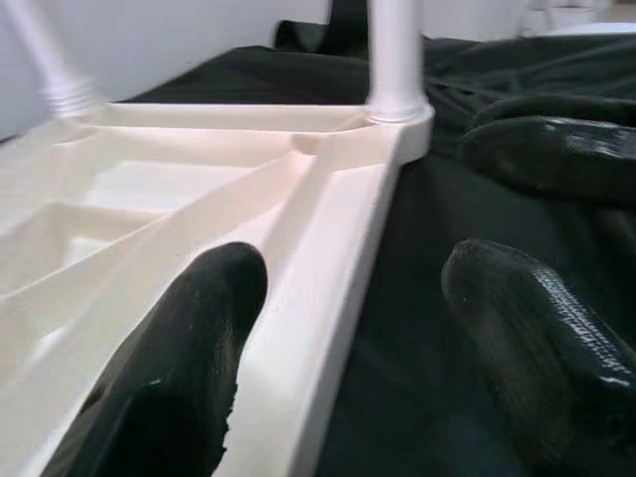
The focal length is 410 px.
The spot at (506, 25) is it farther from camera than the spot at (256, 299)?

Yes

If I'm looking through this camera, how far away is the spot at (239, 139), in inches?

The depth at the spot at (239, 139) is 13 in.

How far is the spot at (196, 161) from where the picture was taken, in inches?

As far as I can tell, the spot at (196, 161) is 14 in from the camera.

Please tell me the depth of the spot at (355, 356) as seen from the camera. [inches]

The camera sees the spot at (355, 356) at a depth of 7 in.

